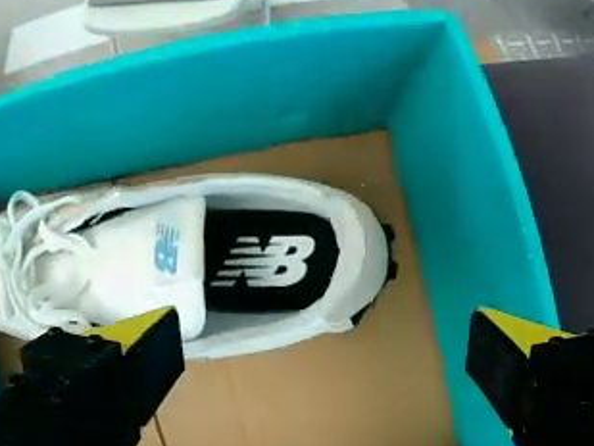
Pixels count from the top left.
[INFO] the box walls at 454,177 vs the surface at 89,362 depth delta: 12 centimetres
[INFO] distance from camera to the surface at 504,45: 119 centimetres
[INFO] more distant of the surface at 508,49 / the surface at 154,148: The surface at 508,49
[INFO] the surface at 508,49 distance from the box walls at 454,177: 132 centimetres
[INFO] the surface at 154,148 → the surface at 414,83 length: 17 centimetres
